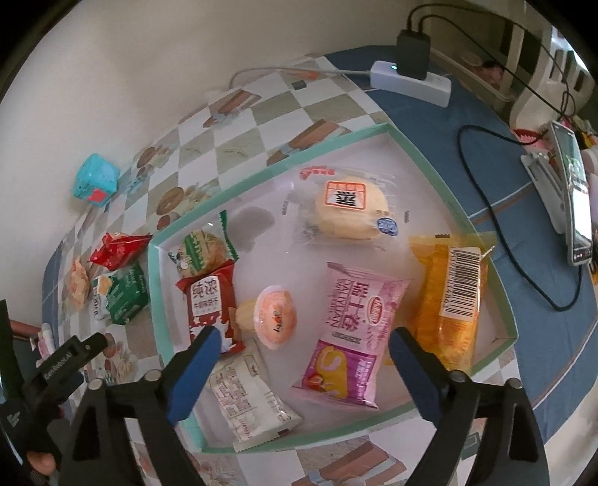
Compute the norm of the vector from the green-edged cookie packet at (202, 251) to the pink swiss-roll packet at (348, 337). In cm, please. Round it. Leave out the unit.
15
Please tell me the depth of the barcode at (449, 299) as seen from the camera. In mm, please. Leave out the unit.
120
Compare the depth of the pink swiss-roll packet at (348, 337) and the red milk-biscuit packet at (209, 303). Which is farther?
red milk-biscuit packet
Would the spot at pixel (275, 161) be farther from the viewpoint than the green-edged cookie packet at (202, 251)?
Yes.
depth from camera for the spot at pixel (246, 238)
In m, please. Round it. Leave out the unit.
0.22
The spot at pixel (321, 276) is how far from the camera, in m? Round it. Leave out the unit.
0.19
